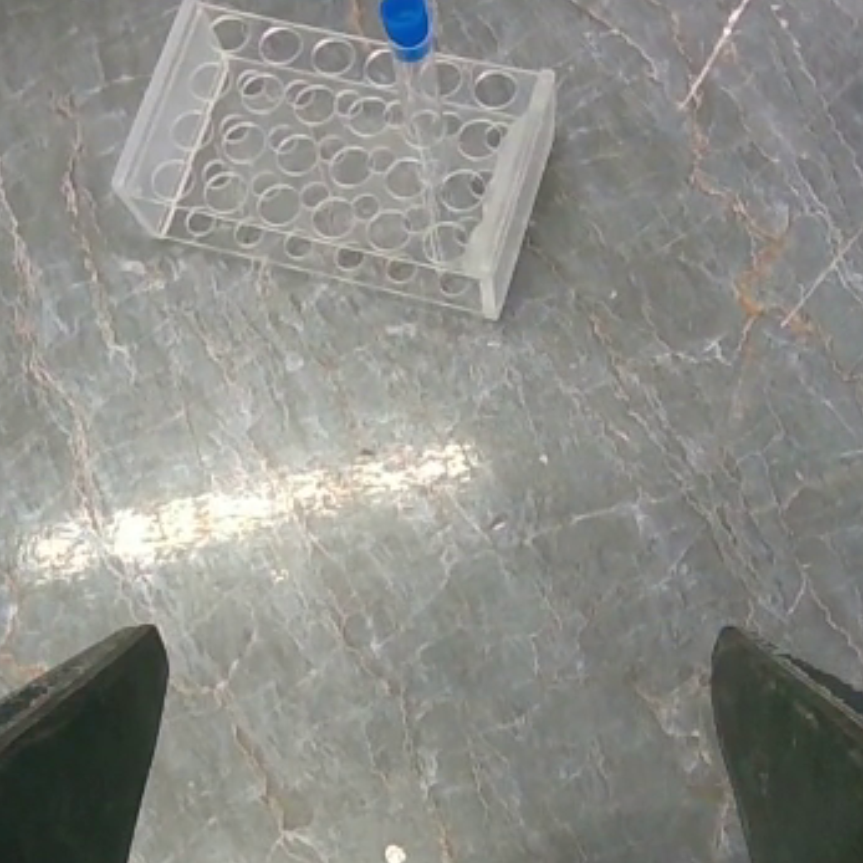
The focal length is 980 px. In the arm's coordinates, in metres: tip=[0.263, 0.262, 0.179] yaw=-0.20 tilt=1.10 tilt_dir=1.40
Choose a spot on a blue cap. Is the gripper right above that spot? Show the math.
Blue cap: pixel (406, 8)
Spot straight below the gripper: (473, 707)
Gap right in the picture ≈ -0.013 m
Gap up in the picture ≈ 0.183 m
Picture right, in the arm's axes = (cos(yaw), sin(yaw)) = (cos(-0.20), sin(-0.20)) = (0.980, -0.199)
Picture up, in the arm's axes = (-sin(yaw), cos(yaw)) = (0.199, 0.980)
Move = gap right × picture right + gap up × picture up = -0.013 × (0.980, -0.199) + 0.183 × (0.199, 0.980) = (0.024, 0.182) m
New position = tip + move = (0.263, 0.262) + (0.024, 0.182) = (0.287, 0.444) m
Length of the move = √(0.024² + 0.182²) = 0.184 m
Lined up (within 0.02 m)? 0.184 ≥ 0.02, so no
